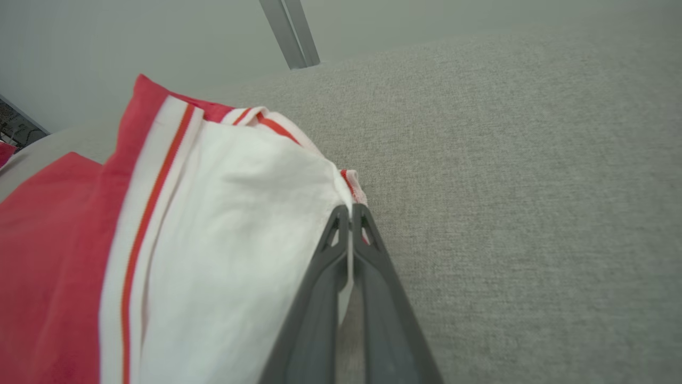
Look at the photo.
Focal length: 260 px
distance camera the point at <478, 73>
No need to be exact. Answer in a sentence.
It's about 20 centimetres away.
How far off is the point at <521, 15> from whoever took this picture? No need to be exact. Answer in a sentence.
I'd estimate 45 centimetres.
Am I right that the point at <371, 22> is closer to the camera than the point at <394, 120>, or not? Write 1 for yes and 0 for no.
0
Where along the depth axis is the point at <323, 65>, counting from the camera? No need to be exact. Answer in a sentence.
It's 29 centimetres away.
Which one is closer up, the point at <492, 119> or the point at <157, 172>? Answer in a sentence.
The point at <157, 172> is in front.
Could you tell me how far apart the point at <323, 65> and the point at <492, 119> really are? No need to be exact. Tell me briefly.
Approximately 19 centimetres.
